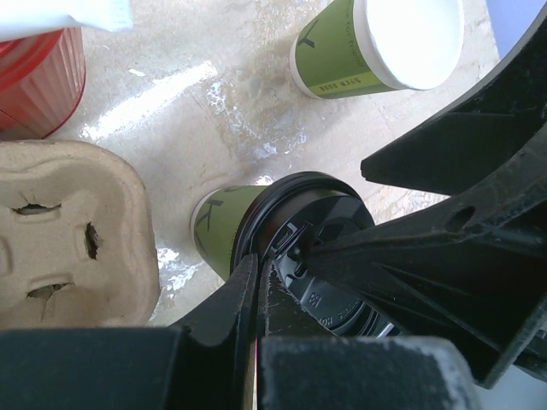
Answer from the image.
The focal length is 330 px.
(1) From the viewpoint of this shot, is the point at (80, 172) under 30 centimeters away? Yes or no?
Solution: yes
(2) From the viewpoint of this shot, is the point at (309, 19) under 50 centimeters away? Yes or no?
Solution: yes
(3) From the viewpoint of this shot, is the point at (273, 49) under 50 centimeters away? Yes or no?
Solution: yes
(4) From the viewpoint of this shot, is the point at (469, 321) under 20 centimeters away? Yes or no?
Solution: yes
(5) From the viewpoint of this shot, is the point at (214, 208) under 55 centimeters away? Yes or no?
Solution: yes
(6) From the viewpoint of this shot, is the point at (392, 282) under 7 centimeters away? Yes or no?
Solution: no
